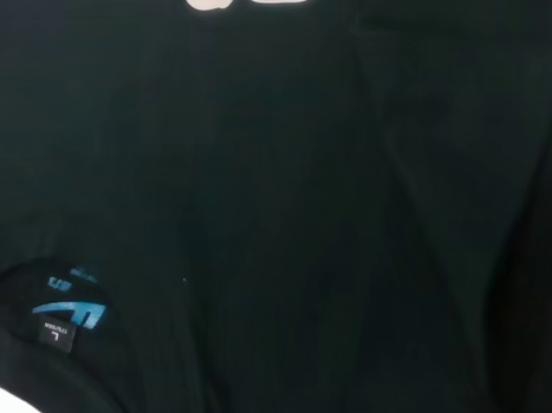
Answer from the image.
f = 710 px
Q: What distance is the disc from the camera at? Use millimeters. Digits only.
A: not in frame
Q: What's the distance to point (408,382) from the camera position? Use millimeters. Digits only.
A: 218
Q: Is the tiny dark size tag more in the foreground than point (273,221)?
A: no
